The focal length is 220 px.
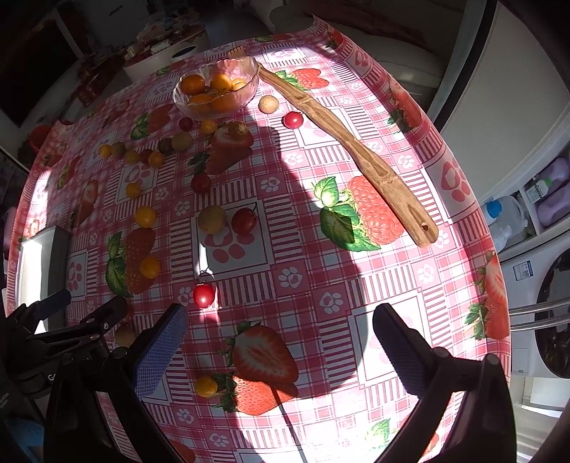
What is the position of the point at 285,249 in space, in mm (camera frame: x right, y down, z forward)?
(6, 5, 190)

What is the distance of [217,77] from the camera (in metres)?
0.243

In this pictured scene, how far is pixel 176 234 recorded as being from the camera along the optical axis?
0.206 meters

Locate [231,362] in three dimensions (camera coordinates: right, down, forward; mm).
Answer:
(-41, 102, 165)

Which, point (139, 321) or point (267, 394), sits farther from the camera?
point (139, 321)

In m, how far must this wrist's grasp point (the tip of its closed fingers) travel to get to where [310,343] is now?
0.062

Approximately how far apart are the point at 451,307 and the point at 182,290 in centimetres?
25.8

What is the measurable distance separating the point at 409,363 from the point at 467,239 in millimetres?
167

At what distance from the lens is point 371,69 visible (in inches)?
8.75

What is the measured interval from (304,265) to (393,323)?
107mm

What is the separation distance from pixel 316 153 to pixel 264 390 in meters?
0.235

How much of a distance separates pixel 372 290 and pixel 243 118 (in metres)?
0.252

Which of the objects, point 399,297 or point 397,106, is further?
point 397,106

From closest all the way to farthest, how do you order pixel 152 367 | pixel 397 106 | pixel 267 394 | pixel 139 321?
pixel 152 367 < pixel 267 394 < pixel 139 321 < pixel 397 106

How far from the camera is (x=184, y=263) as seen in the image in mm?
196

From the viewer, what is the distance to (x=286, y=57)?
0.300m

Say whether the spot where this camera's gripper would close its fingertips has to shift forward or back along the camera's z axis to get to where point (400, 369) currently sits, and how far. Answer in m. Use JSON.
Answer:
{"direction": "back", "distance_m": 0.057}

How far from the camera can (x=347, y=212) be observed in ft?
0.638

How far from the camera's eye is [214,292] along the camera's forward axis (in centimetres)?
17.9

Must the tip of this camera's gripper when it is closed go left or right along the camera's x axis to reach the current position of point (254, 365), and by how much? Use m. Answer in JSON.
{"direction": "left", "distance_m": 0.022}

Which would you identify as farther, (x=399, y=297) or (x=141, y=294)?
(x=141, y=294)

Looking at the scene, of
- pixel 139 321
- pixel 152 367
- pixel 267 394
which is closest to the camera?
pixel 152 367

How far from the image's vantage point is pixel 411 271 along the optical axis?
172 millimetres

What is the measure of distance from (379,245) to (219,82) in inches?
11.72

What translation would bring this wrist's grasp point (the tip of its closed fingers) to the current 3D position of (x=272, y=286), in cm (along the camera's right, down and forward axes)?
(-0.7, 0.0, 5.2)

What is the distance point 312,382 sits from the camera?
0.154 meters

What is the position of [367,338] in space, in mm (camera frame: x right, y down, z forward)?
(73, 80, 161)
